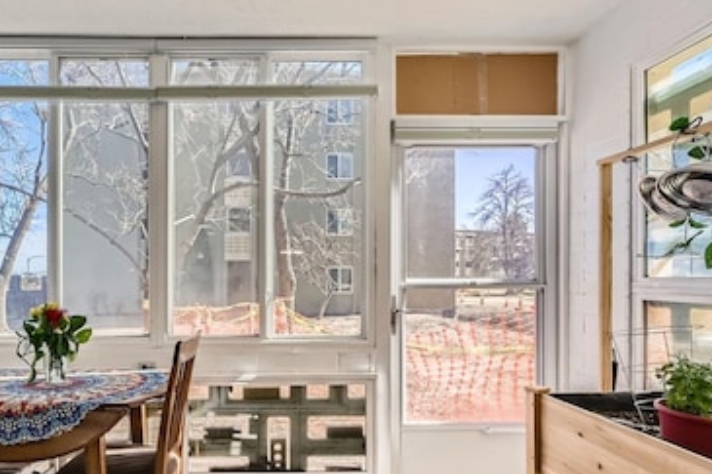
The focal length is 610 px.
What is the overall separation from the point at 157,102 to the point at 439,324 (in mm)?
1833

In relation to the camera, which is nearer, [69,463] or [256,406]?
[69,463]

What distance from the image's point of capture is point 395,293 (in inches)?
125

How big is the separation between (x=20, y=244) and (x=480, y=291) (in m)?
2.38

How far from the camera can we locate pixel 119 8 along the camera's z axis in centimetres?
270

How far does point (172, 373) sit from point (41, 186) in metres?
1.44

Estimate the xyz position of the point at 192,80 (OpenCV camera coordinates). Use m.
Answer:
(-0.85, -0.80, 3.09)

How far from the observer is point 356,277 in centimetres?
313

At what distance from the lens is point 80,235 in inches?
116

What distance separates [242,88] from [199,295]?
3.46 ft

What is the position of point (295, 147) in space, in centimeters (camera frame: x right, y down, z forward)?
(-32, -45, 313)

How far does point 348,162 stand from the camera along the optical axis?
10.4 ft

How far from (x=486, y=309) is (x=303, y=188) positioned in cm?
114

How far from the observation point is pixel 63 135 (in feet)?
9.68

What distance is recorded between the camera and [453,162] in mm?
3309

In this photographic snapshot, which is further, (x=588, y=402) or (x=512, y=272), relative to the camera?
(x=512, y=272)

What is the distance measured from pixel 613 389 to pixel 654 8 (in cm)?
155

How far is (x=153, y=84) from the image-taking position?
119 inches

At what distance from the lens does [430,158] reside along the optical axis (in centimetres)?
329

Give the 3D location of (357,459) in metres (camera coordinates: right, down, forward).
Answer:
(0.00, 1.13, 3.04)

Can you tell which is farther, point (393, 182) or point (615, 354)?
point (393, 182)
